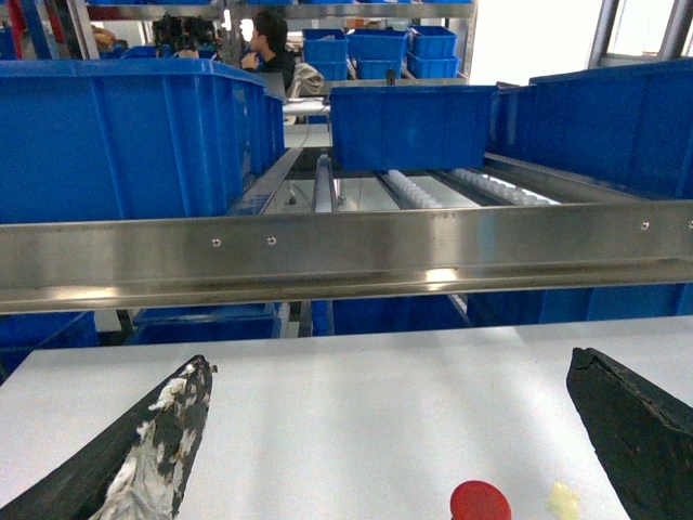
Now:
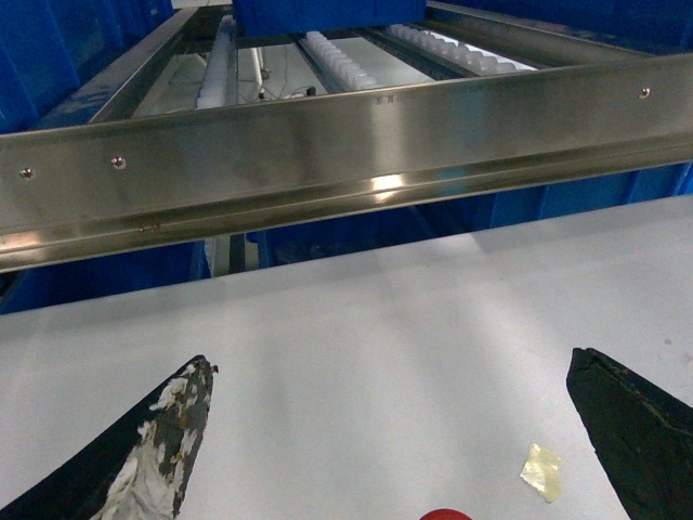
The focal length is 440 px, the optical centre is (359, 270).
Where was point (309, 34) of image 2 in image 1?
[390, 171]
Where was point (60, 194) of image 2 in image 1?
[228, 258]
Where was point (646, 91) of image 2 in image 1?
[646, 225]
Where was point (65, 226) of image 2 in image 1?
[224, 281]
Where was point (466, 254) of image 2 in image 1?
[508, 340]
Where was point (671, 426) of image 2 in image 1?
on the gripper
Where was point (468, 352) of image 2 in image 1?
[505, 411]
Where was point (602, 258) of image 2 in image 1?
[625, 355]
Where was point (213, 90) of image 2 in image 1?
[324, 203]
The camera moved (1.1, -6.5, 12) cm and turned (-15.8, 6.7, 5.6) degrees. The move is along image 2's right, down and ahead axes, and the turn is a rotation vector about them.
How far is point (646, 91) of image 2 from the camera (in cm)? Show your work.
Match in image 1: (646, 225)
Lens distortion: small
Corrected for the turn = (646, 225) rotated by (15.8, -6.7, -5.6) degrees = (584, 77)
Disparity in x = 584 - 646 = -62 px
Pixels from centre = 584 - 359 = 225 px
Depth = (focal length × move right - pixels from centre × move ahead) / disparity = (440 × 1.1 - 225 × 12) / (-62) = (484 - 2700) / (-62) = -2216 / (-62) = 35.7 cm
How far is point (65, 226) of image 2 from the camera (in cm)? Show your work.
Match in image 1: (224, 281)
Lens distortion: small
Corrected for the turn = (224, 281) rotated by (15.8, -6.7, -5.6) degrees = (156, 172)
Disparity in x = 156 - 65 = 91 px
Pixels from centre = 156 - 359 = -203 px
Depth = (focal length × move right - pixels from centre × move ahead) / disparity = (440 × 1.1 - (-203) × 12) / 91 = (484 - (-2436)) / 91 = 2920 / 91 = 32.1 cm
